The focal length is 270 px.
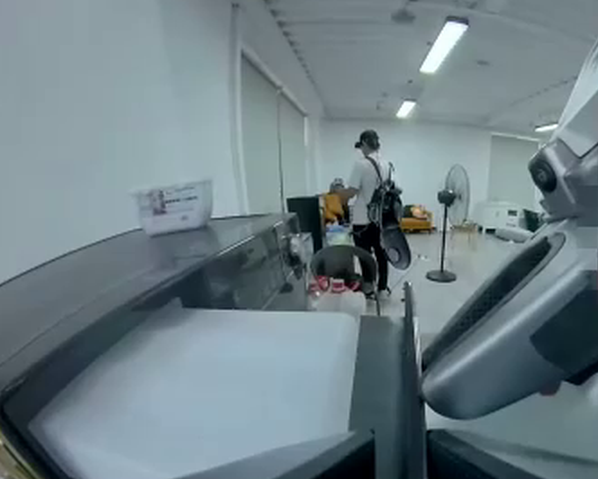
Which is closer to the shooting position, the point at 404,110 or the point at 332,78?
the point at 332,78

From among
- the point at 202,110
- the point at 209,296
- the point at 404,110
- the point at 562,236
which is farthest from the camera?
the point at 404,110

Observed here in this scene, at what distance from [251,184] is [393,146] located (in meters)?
3.185

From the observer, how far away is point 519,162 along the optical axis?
14.466 ft

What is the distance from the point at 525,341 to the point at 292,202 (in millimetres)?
3257

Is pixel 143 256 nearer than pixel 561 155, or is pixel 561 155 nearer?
pixel 561 155

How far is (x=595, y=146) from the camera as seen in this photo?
2.73 inches

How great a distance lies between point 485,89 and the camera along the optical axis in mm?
3376

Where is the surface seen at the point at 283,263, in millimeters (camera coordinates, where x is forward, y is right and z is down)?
(495, -28, 42)

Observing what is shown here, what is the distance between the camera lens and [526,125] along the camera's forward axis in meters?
4.140

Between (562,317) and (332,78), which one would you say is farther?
(332,78)

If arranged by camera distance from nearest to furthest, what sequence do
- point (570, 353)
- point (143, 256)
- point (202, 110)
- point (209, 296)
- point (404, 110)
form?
point (570, 353) < point (209, 296) < point (143, 256) < point (202, 110) < point (404, 110)

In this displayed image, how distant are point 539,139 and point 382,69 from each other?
384.6 centimetres

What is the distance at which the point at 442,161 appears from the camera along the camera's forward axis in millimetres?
4786

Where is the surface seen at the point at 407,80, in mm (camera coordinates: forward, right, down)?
(3686, 1432, -2450)

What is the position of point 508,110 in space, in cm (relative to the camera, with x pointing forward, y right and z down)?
(394.3, 358.0, -263.8)

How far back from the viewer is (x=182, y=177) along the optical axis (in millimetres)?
1577

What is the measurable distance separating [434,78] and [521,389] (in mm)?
4535

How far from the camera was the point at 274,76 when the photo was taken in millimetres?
3219

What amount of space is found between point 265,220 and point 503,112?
226.48 inches

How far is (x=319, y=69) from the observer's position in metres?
3.672

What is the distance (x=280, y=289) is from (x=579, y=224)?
16.54 inches

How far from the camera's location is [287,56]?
314.9 centimetres
